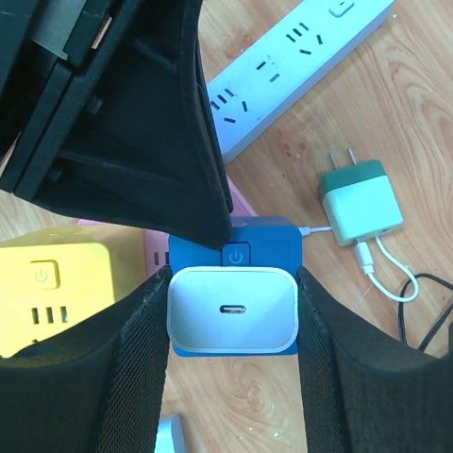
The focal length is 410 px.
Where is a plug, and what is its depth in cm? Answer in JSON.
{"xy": [356, 192], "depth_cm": 25.1}
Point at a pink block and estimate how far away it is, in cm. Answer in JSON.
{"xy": [156, 249], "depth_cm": 22.9}
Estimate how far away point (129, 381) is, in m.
0.091
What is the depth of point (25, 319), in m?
0.177
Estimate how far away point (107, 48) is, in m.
0.097
